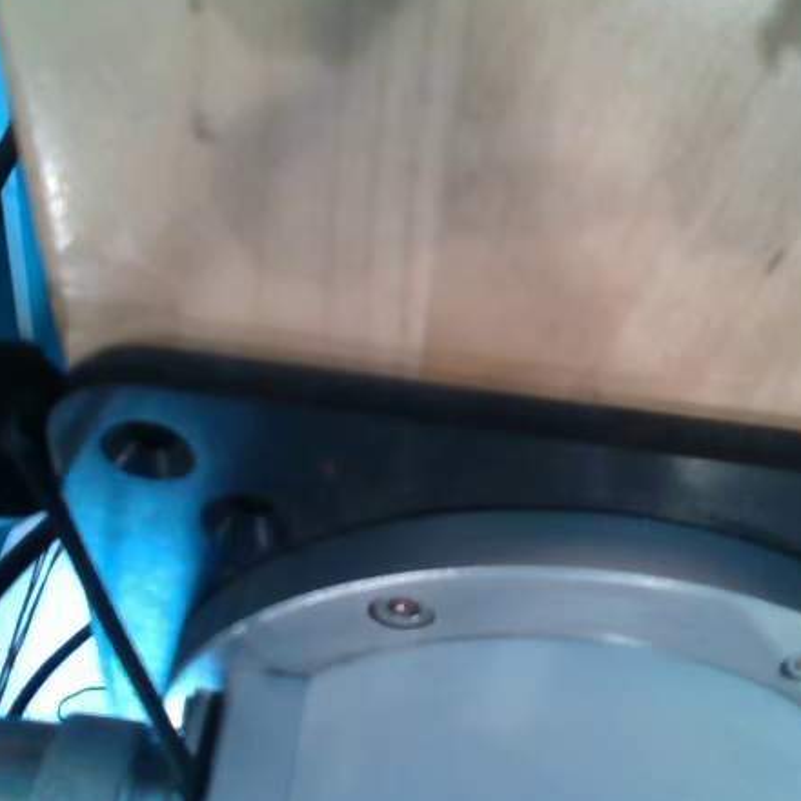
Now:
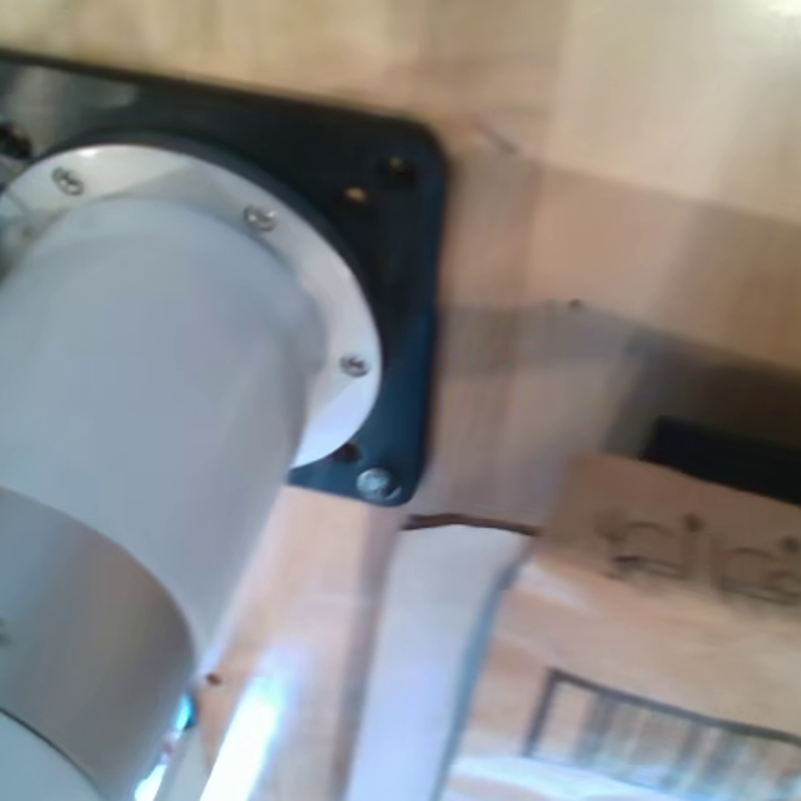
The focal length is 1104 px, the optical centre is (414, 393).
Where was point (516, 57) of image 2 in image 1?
out of view
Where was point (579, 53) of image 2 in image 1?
out of view
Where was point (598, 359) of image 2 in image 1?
out of view
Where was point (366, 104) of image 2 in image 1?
out of view
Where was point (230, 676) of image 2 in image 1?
out of view
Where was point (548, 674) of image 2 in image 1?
out of view
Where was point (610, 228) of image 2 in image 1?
out of view
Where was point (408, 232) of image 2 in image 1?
out of view
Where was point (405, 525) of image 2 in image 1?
out of view
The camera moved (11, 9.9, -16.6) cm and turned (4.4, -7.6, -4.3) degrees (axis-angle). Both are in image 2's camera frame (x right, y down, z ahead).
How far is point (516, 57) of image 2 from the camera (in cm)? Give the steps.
Match in image 1: out of view, so can't triangulate
Estimated depth ≈ 26.9 cm
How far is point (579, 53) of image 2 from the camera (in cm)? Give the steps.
Match in image 1: out of view, so can't triangulate
Estimated depth ≈ 26.4 cm
